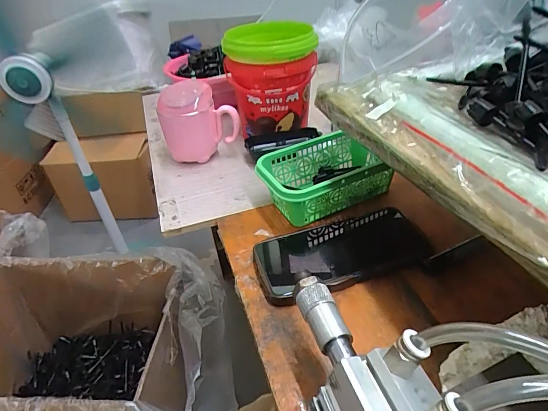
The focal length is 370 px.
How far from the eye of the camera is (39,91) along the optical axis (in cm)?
83.2

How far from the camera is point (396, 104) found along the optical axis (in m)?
0.296

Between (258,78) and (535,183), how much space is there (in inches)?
14.61

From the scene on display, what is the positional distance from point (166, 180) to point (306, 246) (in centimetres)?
22.2

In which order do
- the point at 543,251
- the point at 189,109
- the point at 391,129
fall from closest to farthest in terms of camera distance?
1. the point at 543,251
2. the point at 391,129
3. the point at 189,109

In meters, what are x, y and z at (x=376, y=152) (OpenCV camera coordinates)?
(0.082, -0.042, 0.293)

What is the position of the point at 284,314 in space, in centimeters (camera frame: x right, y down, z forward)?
(0.9, 9.6, 31.9)

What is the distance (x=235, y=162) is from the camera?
1.765ft

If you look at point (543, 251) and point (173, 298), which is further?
point (173, 298)

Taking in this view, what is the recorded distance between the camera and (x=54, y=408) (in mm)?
530

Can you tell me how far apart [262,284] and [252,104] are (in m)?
0.285

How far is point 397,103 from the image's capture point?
0.972 ft

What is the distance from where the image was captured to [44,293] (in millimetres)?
834

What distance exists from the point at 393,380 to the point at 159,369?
1.874 feet

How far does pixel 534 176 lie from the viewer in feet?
0.626

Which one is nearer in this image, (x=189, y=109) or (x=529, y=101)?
(x=529, y=101)

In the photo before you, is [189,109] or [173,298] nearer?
[189,109]

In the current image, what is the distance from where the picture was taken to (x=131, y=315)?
878 mm

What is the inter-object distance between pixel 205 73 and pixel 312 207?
38.9cm

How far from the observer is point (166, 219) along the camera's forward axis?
0.444 m

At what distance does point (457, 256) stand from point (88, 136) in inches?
61.76

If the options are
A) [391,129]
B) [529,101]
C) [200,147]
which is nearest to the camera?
[529,101]

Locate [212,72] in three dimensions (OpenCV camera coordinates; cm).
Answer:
(-10.8, -23.3, 64.3)
